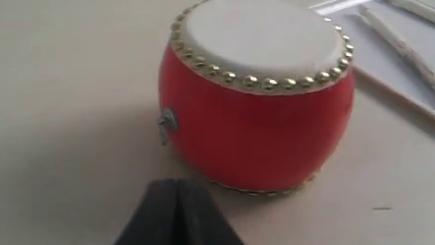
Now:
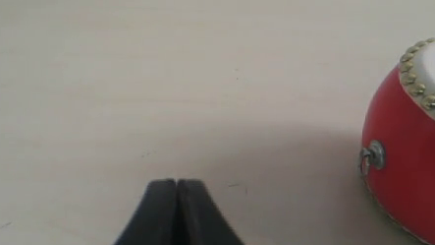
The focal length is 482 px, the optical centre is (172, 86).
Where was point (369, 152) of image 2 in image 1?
[163, 119]
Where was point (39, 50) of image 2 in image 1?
out of view
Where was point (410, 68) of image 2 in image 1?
[179, 35]
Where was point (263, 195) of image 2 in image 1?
[81, 187]
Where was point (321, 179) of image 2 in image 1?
[135, 155]
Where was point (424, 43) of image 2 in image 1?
[189, 10]
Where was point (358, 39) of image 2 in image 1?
[155, 15]
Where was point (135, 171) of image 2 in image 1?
out of view
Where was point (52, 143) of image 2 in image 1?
out of view
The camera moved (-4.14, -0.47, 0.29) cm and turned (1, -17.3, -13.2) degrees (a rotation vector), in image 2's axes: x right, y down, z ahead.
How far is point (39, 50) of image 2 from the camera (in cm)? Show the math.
In image 1: out of view, so can't triangulate
Estimated depth ≈ 49.7 cm
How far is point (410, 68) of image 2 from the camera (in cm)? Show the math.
In image 1: (179, 35)
Lens distortion: small
With the camera's turn undone = (179, 35) rotated by (-1, 17.3, 13.2) degrees = (340, 61)
Parallax in x = 340 - 410 = -70 px
Pixels from centre = 340 - 172 = 168 px
Depth = (focal length · move right - pixels from centre · move ahead) / parallax = (482 · (-4.14) - 168 · 0.29) / (-70) = (-1995.48 - 48.72) / (-70) = -2044.2 / (-70) = 29.2 cm
